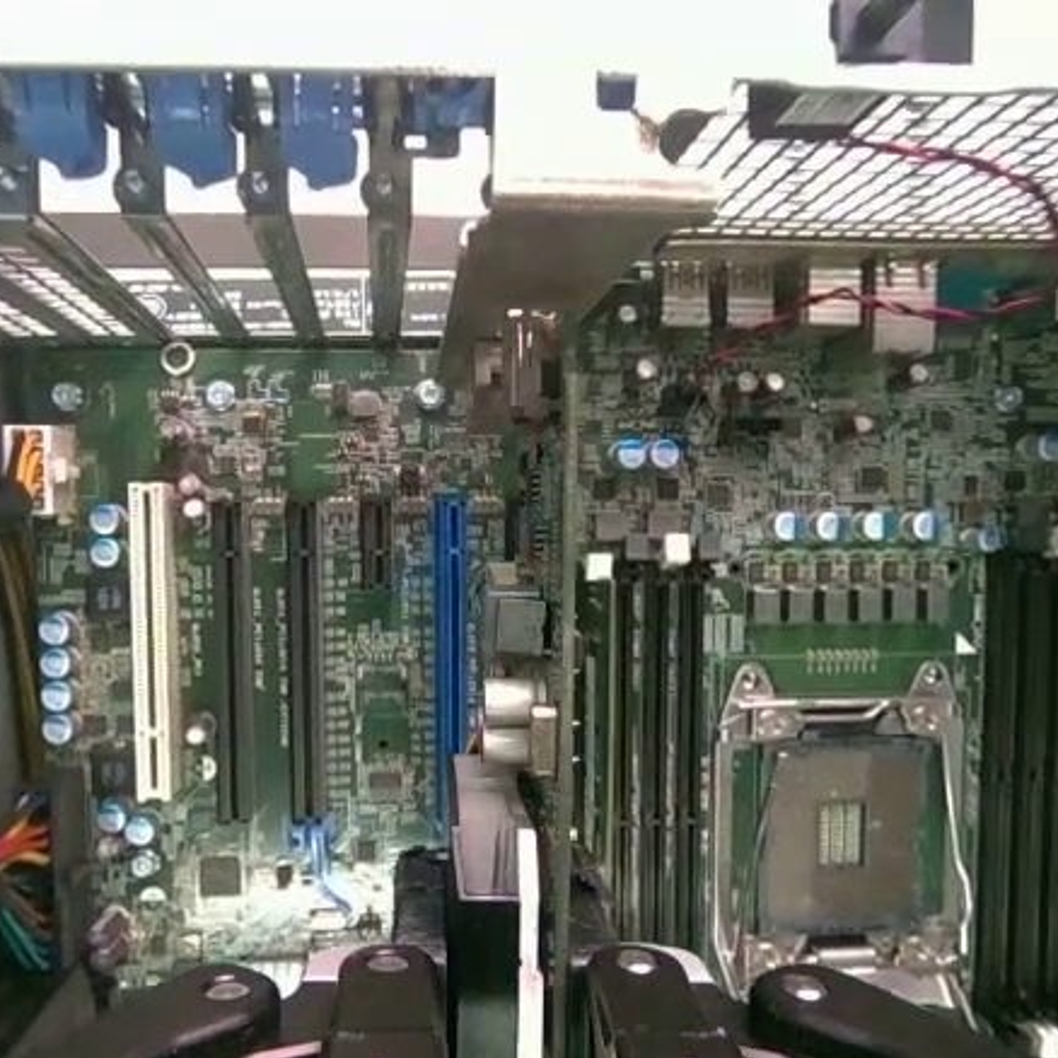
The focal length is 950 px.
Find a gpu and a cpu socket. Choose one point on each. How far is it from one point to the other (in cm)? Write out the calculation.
Gpu: at (489, 870), depth ≈ 12.4 cm
Cpu socket: at (846, 834), depth ≈ 28.1 cm
Difference across the image ≈ 11.9 cm
Depth difference = 28.1 - 12.4 = 15.7 cm
Straight-line distance = √(difference across the image² + depth difference²) = √(11.9² + 15.7²) = 19.7 cm
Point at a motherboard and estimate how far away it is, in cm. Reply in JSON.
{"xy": [375, 725], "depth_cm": 27.1}
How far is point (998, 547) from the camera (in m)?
0.273
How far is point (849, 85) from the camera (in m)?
0.121
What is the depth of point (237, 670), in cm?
26.0
